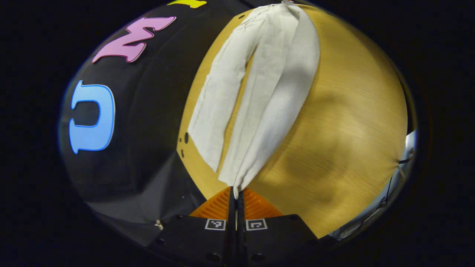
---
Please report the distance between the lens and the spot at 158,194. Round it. ~48 cm
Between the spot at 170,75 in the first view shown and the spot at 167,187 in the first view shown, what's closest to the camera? The spot at 170,75 in the first view shown
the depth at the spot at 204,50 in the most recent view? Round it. ~45 cm
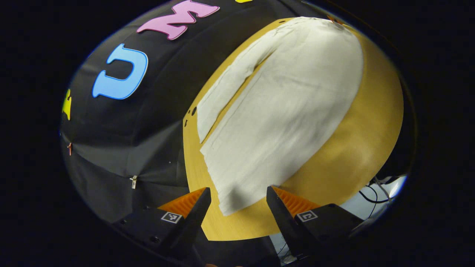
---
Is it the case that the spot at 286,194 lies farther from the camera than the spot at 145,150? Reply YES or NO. NO
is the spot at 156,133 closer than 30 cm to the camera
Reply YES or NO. NO
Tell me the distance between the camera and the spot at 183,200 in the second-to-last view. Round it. ~56 cm
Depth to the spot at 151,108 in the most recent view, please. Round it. ~52 cm
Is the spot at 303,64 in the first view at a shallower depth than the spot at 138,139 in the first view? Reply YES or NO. YES
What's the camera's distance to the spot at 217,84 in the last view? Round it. ~42 cm
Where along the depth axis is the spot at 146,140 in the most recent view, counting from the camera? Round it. ~59 cm
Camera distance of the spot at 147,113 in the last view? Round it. ~52 cm
